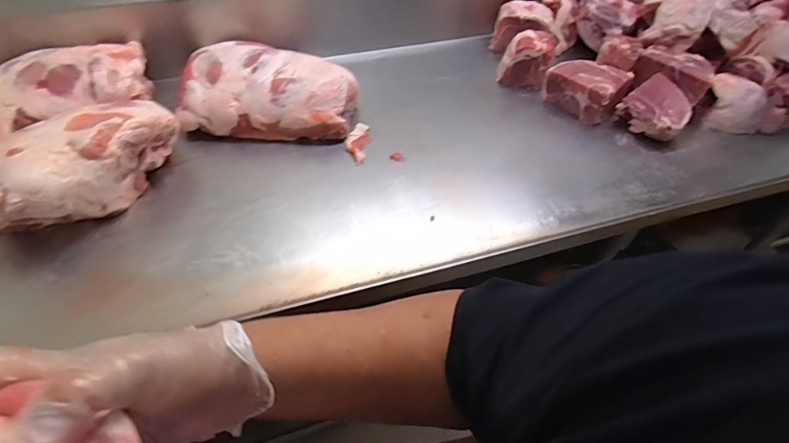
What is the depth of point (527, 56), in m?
1.00
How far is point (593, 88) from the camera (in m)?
0.97
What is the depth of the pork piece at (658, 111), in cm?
96.4
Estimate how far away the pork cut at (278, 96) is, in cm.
92.6
